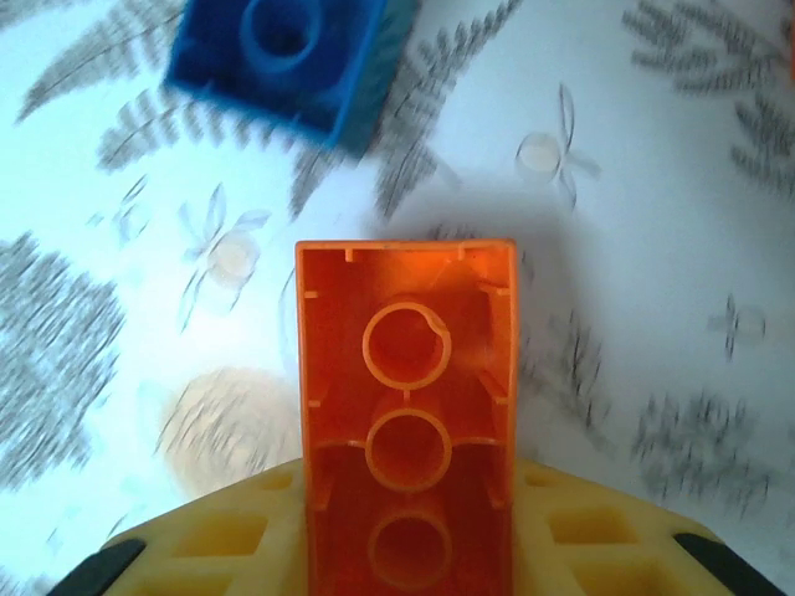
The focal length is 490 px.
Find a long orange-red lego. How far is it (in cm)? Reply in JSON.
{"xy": [410, 323], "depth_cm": 7.7}
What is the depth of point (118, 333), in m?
0.111
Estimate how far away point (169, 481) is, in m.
0.113
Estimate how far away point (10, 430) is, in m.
0.117
